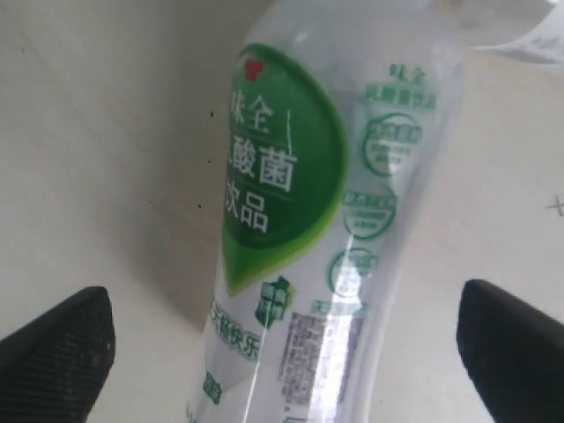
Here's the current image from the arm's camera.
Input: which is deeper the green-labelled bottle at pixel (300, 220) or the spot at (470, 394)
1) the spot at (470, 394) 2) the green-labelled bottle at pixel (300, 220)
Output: 1)
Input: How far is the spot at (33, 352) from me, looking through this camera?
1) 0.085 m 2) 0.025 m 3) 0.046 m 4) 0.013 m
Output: 1)
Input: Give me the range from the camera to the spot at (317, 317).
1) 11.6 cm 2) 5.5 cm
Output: 1)
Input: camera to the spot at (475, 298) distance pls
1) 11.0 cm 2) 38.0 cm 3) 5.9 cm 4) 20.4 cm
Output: 1)
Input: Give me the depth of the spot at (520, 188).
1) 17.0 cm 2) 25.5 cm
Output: 1)
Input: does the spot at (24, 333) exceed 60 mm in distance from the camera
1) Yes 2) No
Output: 1)
